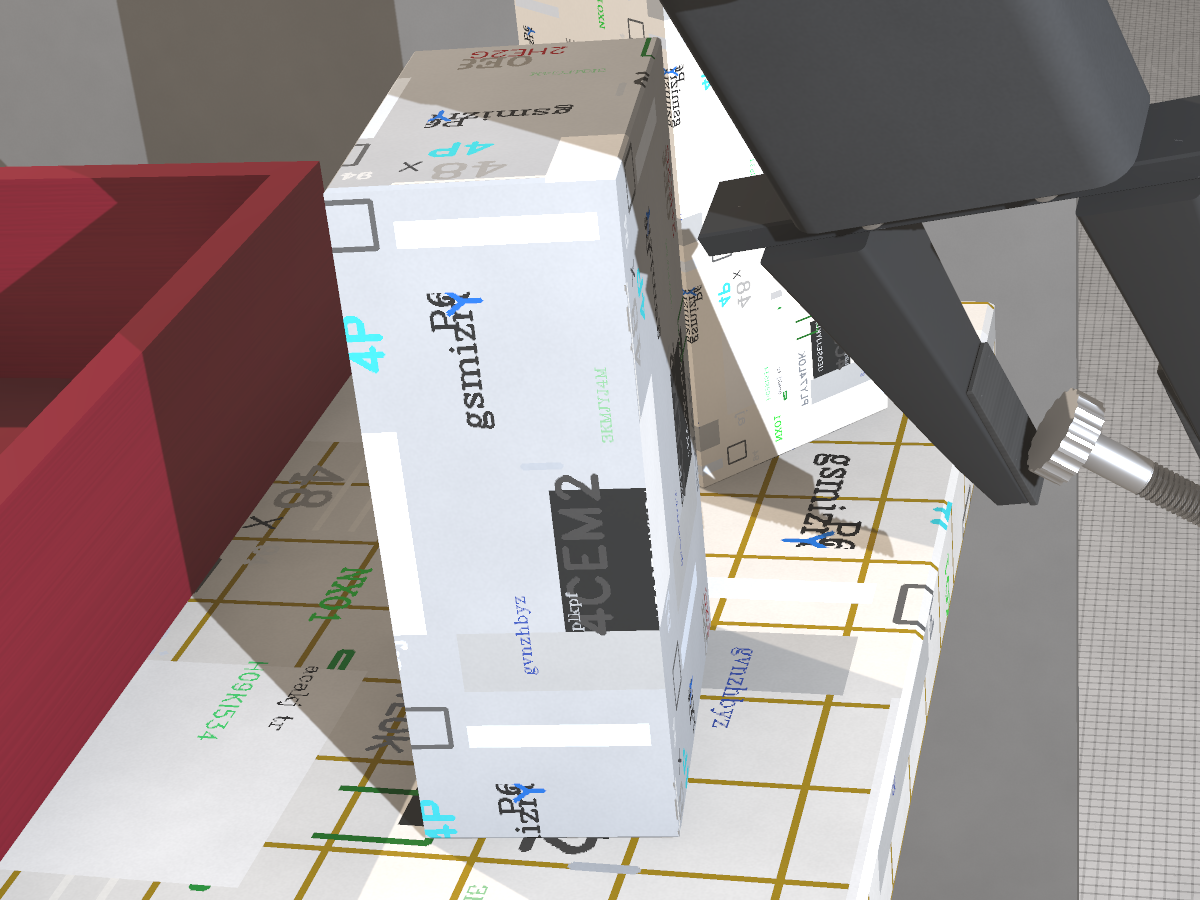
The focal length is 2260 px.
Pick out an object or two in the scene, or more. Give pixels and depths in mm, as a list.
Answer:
- box (530, 434): 467 mm

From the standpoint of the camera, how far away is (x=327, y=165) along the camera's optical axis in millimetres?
1153

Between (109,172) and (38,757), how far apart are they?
9.98 inches

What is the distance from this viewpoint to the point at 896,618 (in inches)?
23.04

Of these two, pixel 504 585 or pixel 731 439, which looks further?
pixel 731 439

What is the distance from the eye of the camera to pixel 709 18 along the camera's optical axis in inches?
15.10

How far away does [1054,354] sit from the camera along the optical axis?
1.106 metres

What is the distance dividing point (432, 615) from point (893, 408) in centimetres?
24.6

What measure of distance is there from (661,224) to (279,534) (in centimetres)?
19.9

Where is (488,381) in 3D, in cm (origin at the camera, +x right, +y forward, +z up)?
(-2.3, 46.2, 1.4)

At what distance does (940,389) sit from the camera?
1.471 ft

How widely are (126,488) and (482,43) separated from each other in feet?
1.828

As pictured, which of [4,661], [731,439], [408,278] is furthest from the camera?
[731,439]

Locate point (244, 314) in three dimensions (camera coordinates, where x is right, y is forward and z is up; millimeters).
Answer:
(-105, 667, 40)

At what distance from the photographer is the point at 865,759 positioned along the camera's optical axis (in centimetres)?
53.0

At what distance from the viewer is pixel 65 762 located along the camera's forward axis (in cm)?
55.8

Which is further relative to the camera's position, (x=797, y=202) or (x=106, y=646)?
(x=106, y=646)

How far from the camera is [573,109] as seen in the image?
478mm
